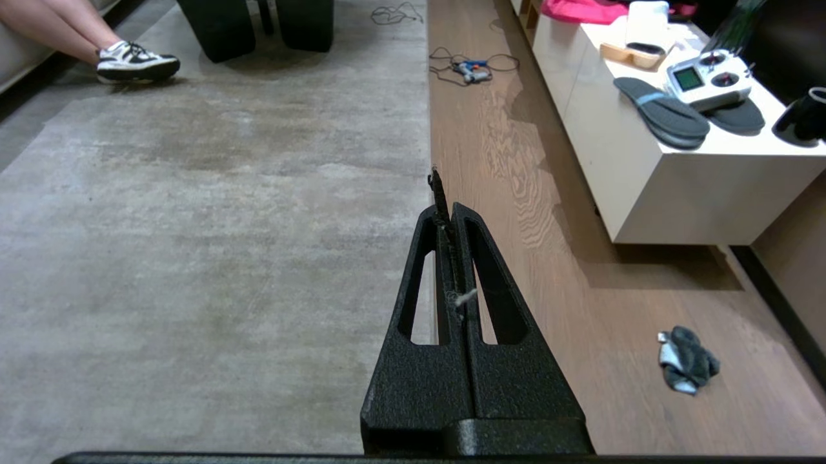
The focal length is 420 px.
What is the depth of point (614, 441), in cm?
87.4
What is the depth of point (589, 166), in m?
1.251
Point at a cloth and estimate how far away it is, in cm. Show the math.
Location: (687, 368)
Edges: (662, 376), (700, 343)
Apparent size = √((700 - 662)² + (376 - 343)²) = 50 px
Actual size ≈ 11.3 cm
Distance from the camera = focal length · actual size / apparent size = 420 · 11.3 / 50 = 94.9 cm
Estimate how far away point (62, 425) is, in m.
0.873
